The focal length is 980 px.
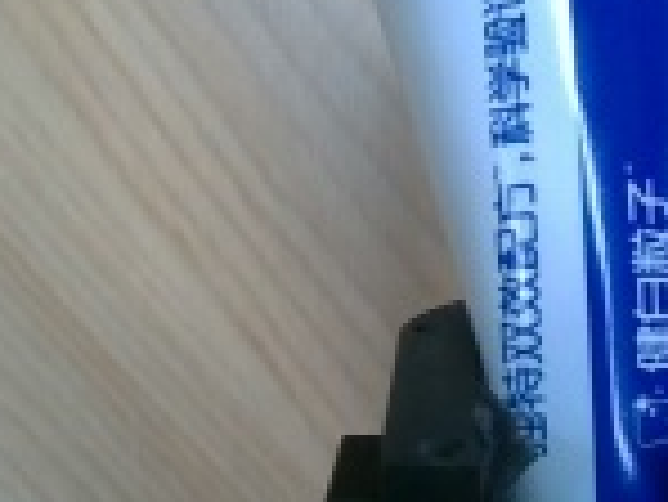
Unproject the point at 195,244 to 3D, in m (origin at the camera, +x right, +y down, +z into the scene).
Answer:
(-0.023, -0.001, 0.177)

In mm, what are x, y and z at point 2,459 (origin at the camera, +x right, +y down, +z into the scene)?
(-55, 36, 172)

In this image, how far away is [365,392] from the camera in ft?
0.542

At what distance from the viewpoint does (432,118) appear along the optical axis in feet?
0.269

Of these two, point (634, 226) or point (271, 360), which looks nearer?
point (634, 226)

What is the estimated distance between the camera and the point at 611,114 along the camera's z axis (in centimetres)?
7.6

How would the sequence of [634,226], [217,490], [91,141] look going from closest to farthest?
[634,226], [217,490], [91,141]

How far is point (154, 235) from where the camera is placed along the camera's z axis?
0.179m

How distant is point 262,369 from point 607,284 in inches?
3.92

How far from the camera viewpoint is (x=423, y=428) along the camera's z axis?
0.079 m

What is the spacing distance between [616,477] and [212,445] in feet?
0.330

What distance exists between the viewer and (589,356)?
0.078m

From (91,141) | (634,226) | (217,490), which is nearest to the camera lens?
(634,226)

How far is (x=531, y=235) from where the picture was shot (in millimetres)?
79

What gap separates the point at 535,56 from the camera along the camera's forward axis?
0.077 metres

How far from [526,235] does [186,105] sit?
11.6 centimetres

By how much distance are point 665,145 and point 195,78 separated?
12.3cm

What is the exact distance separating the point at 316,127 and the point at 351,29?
0.020m

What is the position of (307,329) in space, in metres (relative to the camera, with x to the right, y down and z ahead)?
(-0.004, 0.014, 0.170)

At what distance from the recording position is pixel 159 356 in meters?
0.173
